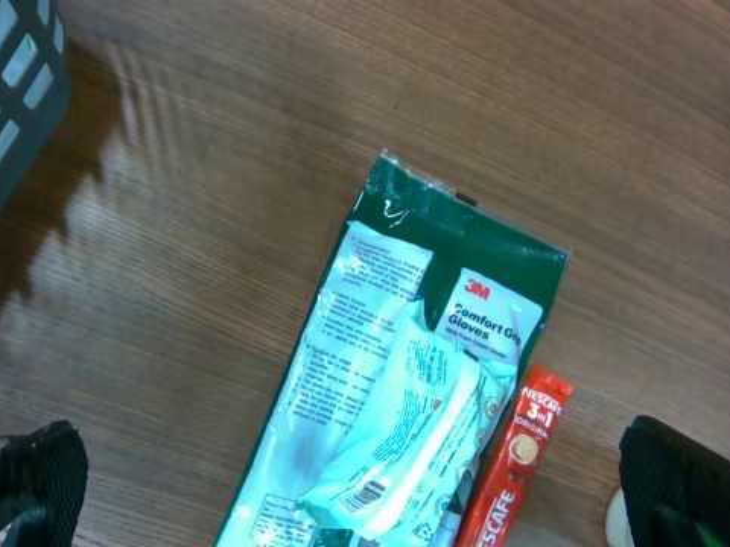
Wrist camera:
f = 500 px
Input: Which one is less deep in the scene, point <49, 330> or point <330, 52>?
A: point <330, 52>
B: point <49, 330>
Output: B
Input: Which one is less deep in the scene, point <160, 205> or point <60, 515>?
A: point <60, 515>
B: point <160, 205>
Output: A
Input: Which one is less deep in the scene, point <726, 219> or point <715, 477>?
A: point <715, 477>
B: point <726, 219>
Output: A
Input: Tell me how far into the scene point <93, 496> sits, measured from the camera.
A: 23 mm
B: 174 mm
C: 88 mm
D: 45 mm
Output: C
